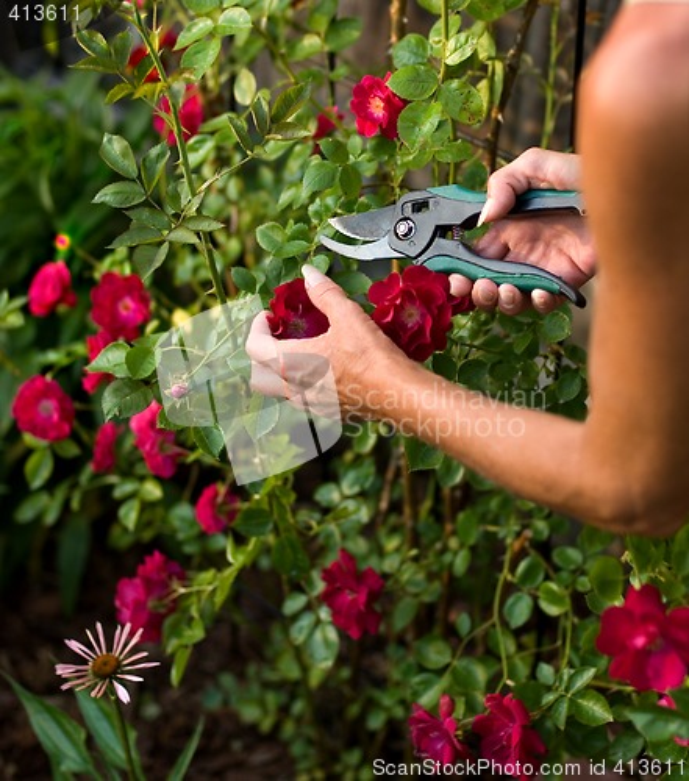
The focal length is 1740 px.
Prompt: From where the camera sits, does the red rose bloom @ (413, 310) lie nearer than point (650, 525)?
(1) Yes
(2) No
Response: (2) No

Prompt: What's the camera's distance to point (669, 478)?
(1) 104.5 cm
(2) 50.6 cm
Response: (1) 104.5 cm

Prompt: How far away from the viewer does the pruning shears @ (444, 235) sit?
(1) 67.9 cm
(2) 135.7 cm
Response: (2) 135.7 cm

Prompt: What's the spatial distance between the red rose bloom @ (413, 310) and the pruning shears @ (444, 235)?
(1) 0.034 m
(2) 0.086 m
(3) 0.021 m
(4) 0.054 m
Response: (2) 0.086 m

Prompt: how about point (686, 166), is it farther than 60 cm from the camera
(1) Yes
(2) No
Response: (1) Yes

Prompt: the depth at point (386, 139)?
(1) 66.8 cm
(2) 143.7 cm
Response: (2) 143.7 cm

